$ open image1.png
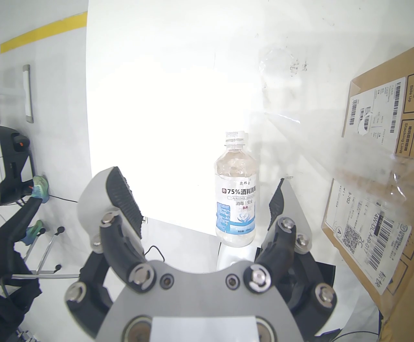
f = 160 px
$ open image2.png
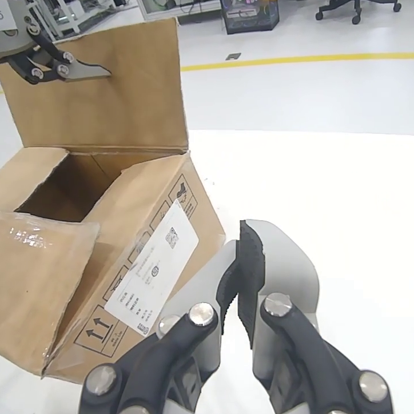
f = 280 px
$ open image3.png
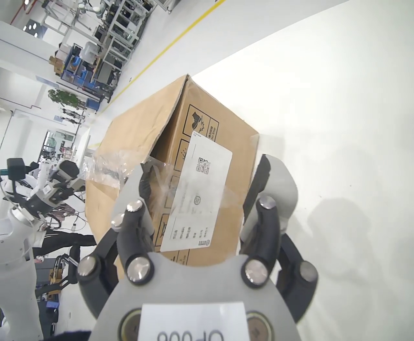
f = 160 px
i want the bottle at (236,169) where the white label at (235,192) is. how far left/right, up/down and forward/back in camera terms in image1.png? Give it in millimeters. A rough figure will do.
left: 2 millimeters, down: 34 millimeters and forward: 2 millimeters
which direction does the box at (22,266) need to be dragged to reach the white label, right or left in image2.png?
right
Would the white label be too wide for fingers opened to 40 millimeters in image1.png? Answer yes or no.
yes
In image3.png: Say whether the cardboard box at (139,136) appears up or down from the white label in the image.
up
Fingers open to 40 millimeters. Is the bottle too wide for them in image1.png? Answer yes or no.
yes
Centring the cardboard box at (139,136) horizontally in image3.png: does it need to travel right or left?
right
